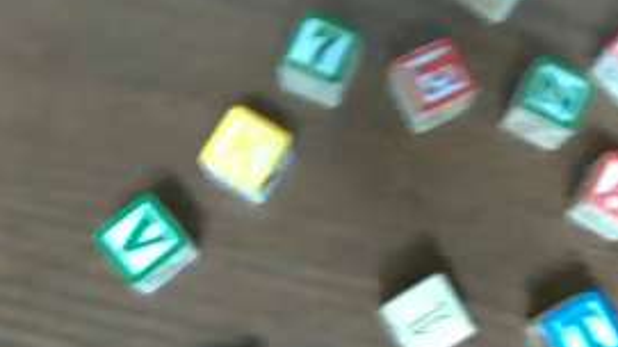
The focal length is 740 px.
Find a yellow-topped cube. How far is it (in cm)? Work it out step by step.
Position in the image: (249, 144)
Endpoints: (213, 133), (281, 174)
Size in the image = sqrt((281 - 213)^2 + (174 - 133)^2) = 79 px
Actual size ≈ 3.6 cm
Depth = focal length * actual size / size in the image = 740 * 3.6 / 79 = 33.7 cm
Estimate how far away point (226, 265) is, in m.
0.35
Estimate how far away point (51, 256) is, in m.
0.34
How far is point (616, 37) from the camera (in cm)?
36.0
